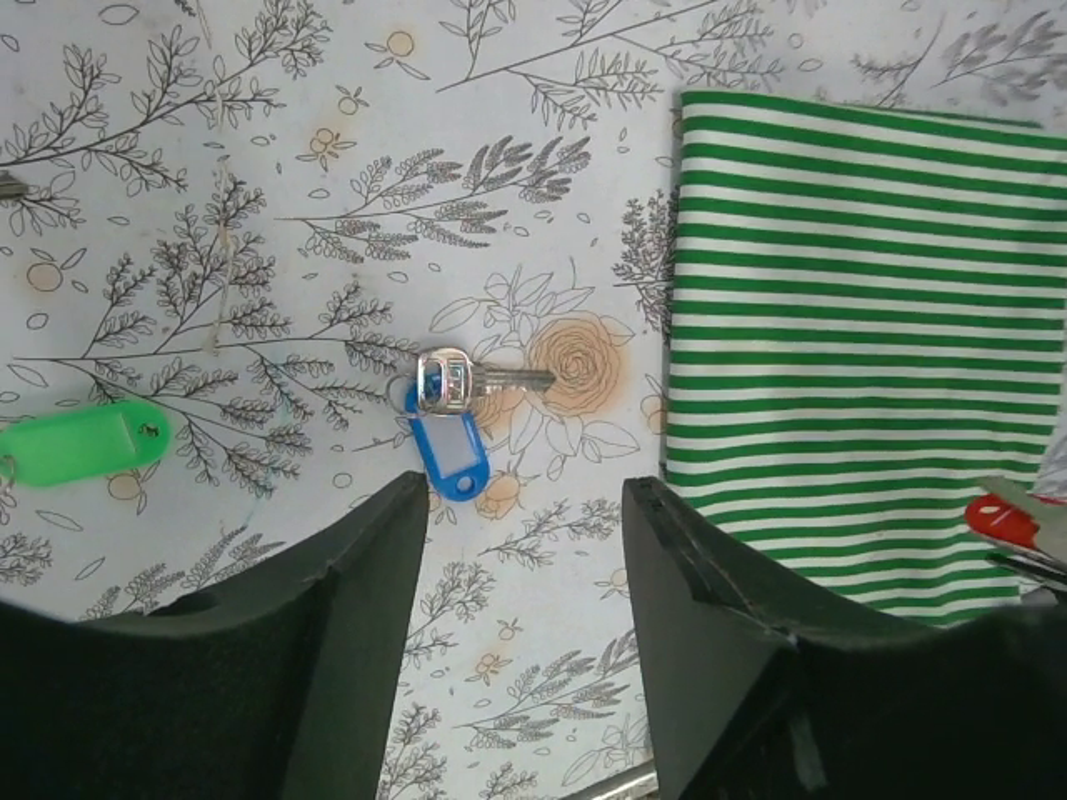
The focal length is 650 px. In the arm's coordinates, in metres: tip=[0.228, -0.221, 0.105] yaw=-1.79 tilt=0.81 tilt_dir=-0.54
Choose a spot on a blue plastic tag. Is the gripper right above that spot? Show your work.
Blue plastic tag: pixel (450, 440)
Where the gripper would land: (444, 429)
Offset right in the image ≈ 0.002 m
Offset up in the image ≈ -0.005 m
Image right, in the arm's axes = (cos(yaw), sin(yaw)) = (cos(-1.79), sin(-1.79)) = (-0.217, -0.976)
Image up, in the arm's axes = (-sin(yaw), cos(yaw)) = (0.976, -0.217)
Move = offset right · image right + offset up · image up = 0.002 · (-0.217, -0.976) + (-0.005) · (0.976, -0.217) = (-0.005, -0.001) m
Target = tip + move = (0.228, -0.221) + (-0.005, -0.001) = (0.223, -0.222) m
Length of the move = √((-0.005)² + (-0.001)²) = 0.005 m
Lined up (within 0.02 m)? 0.005 < 0.02, so yes
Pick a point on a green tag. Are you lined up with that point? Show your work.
Green tag: pixel (105, 440)
Where the gripper would land: (444, 429)
Offset right in the image ≈ -0.109 m
Offset up in the image ≈ 0.001 m
Image right, in the arm's axes = (cos(yaw), sin(yaw)) = (cos(-1.79), sin(-1.79)) = (-0.217, -0.976)
Image up, in the arm's axes = (-sin(yaw), cos(yaw)) = (0.976, -0.217)
Move = offset right · image right + offset up · image up = -0.109 · (-0.217, -0.976) + 0.001 · (0.976, -0.217) = (0.025, 0.106) m
Target = tip + move = (0.228, -0.221) + (0.025, 0.106) = (0.253, -0.115) m
Length of the move = √(0.025² + 0.106²) = 0.109 m
Lined up (within 0.02 m)? 0.109 ≥ 0.02, so no
